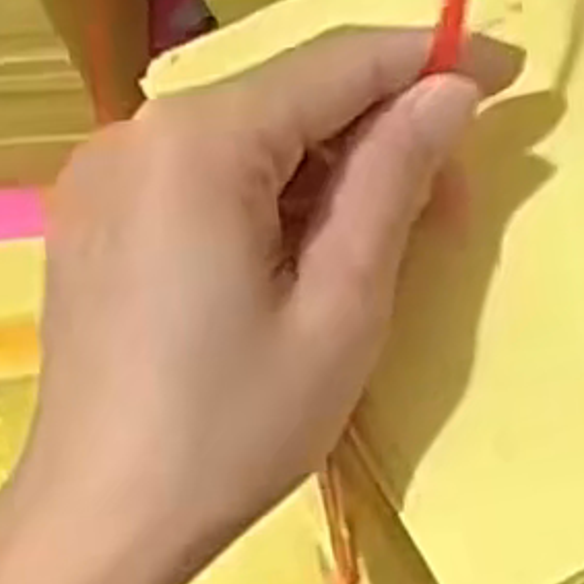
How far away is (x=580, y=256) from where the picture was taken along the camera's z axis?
30.4cm

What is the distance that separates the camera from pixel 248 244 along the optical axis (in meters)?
0.261

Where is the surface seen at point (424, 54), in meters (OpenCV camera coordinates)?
(0.027, -0.048, 0.285)

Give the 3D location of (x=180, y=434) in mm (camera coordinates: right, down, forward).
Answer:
(-20, 26, 256)

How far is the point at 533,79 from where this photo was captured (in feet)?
1.068

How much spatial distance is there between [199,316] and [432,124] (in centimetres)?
6.7

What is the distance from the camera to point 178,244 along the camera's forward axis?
10.12 inches

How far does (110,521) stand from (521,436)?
9.0 cm

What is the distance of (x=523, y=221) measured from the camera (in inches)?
12.26

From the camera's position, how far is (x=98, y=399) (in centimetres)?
26.0

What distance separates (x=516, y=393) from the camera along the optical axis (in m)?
0.296

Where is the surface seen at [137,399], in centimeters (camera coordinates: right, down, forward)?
(-2.8, 2.0, 25.6)

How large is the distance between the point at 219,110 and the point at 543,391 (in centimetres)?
9.3

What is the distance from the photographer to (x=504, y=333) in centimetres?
30.2

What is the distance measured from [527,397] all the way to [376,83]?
74 millimetres

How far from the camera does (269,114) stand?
0.858ft
